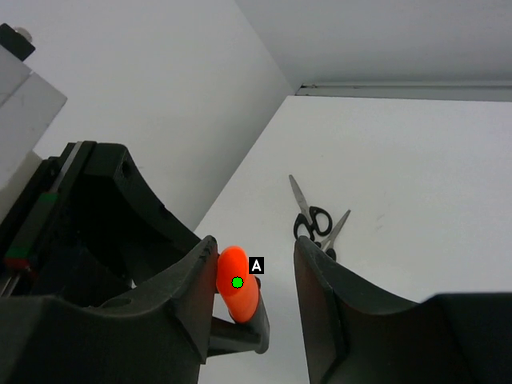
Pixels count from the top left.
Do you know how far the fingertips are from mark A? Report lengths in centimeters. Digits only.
1.9
